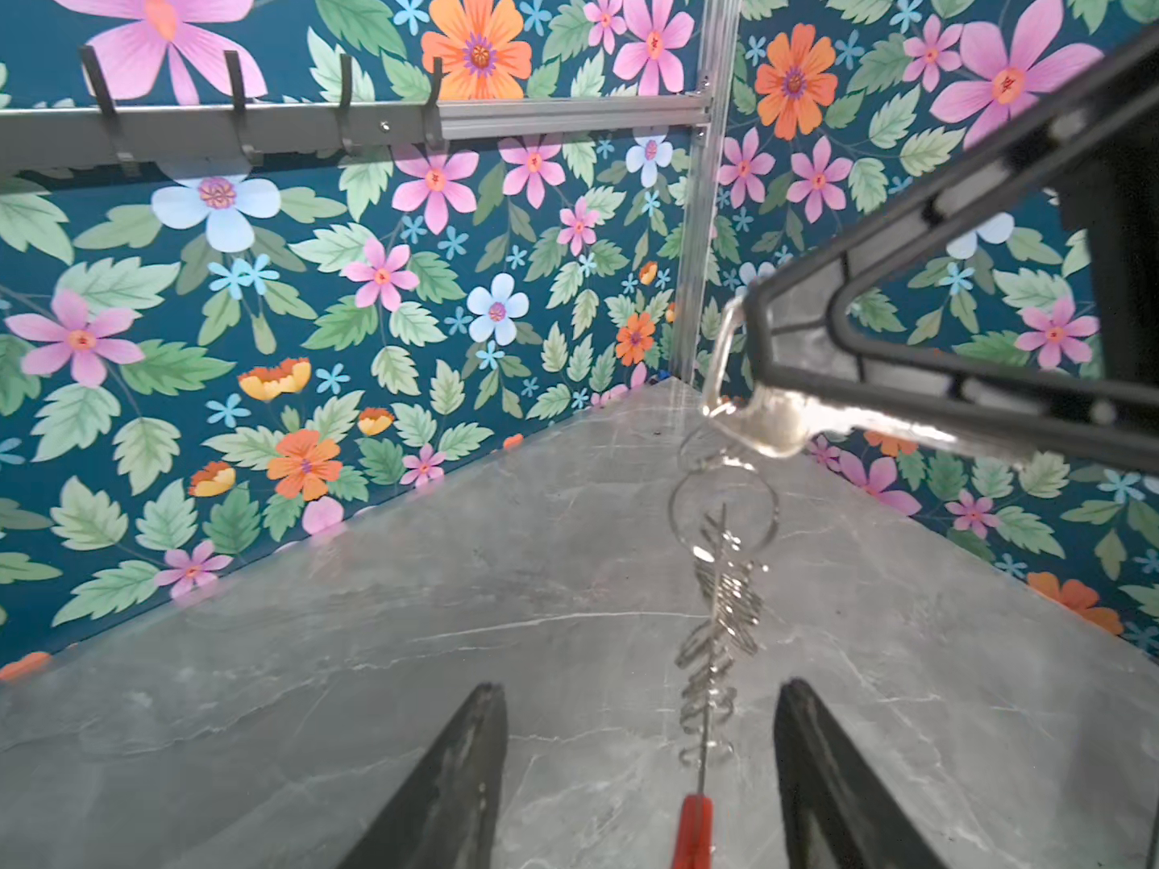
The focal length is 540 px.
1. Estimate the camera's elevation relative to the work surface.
0.467 m
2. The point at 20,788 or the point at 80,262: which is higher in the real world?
the point at 80,262
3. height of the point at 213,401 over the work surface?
0.169 m
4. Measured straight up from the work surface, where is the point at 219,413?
0.156 m
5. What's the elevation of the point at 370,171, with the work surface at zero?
0.347 m
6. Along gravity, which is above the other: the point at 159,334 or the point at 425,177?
the point at 425,177
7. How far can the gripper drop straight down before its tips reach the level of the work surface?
0.373 m
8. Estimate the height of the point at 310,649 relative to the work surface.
0.000 m
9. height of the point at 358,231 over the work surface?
0.295 m
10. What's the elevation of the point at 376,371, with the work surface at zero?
0.150 m
